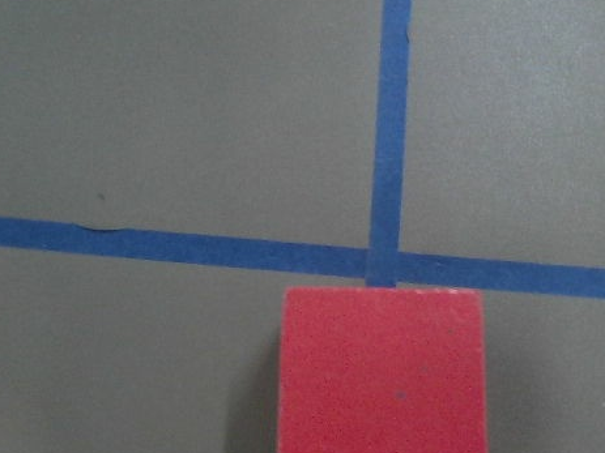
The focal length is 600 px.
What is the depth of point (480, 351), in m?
0.15
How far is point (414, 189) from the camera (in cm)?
20.4
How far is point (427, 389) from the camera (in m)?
0.15
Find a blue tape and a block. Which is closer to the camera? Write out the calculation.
Blue tape: pixel (391, 119), depth: about 20.8 cm
Block: pixel (382, 370), depth: about 15.1 cm
Compare the depths: 15.1 < 20.8
Answer: block
